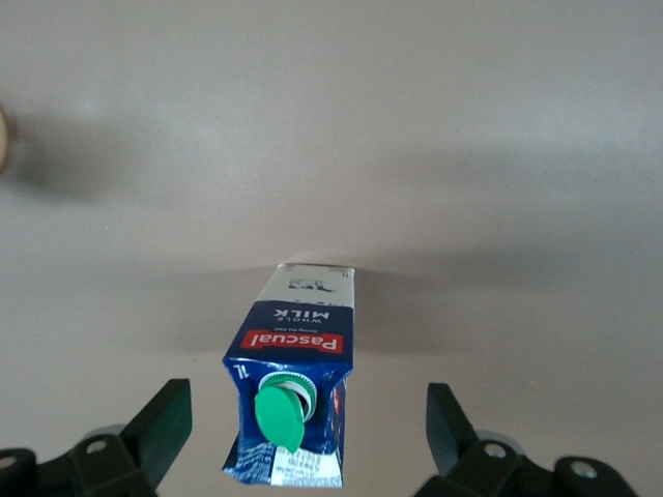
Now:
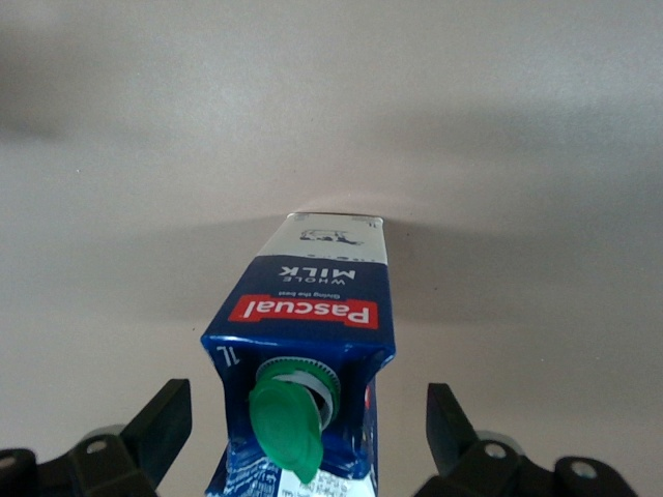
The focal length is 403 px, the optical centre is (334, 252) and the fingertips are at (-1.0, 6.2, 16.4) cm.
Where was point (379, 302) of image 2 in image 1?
[344, 335]
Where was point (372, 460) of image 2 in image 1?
[338, 444]
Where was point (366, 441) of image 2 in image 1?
[333, 431]
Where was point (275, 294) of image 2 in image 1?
[271, 329]
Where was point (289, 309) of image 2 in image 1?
[282, 340]
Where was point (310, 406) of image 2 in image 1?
[296, 404]
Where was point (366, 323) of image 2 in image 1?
[334, 349]
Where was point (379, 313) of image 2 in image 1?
[344, 342]
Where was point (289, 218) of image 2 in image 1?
[279, 269]
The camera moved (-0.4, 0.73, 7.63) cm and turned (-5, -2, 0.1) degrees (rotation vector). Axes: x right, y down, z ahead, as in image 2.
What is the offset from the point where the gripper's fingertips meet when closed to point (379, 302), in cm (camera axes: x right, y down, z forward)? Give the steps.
In image 1: (344, 335)
Lens distortion: small
Without the rotation = (344, 335) rotated by (5, 2, -0.1) degrees = (358, 299)
Disparity in x = 358 - 379 = -21 px
Pixels from centre = 358 - 334 = 24 px
Depth = (focal length * move right - pixels from centre * move ahead) / disparity = (403 * (-0.4) - 24 * 7.63) / (-21) = (-161.2 - 183.12) / (-21) = -344.32 / (-21) = 16.4 cm
Right of the camera = (x - centre x) * depth / focal length = (379 - 334) * 16.4 / 403 = 1.8 cm
Down from the camera = (y - centre y) * depth / focal length = (302 - 252) * 16.4 / 403 = 2.0 cm
Offset = (right, down, depth) - fingertips = (1.8, 2.0, 16.4) - (-1.0, 6.2, 16.4) = (2.8, -4.2, 0.0) cm
Would the fingertips close on that exact spot? no
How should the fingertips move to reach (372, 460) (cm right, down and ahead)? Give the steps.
In image 1: (338, 444)
Lens distortion: small
Without the rotation = (338, 444) rotated by (5, 2, -0.1) degrees = (352, 403)
Disparity in y = 403 - 460 = -57 px
Pixels from centre = 403 - 252 = 151 px
Depth = (focal length * move down - pixels from centre * move ahead) / disparity = (403 * 0.73 - 151 * 7.63) / (-57) = (294.19 - 1152.13) / (-57) = -857.94 / (-57) = 15.1 cm
Right of the camera = (x - centre x) * depth / focal length = (372 - 334) * 15.1 / 403 = 1.4 cm
Down from the camera = (y - centre y) * depth / focal length = (460 - 252) * 15.1 / 403 = 7.8 cm
Offset = (right, down, depth) - fingertips = (1.4, 7.8, 15.1) - (-1.0, 6.2, 16.4) = (2.4, 1.6, -1.3) cm
Would the fingertips close on that exact spot? maybe
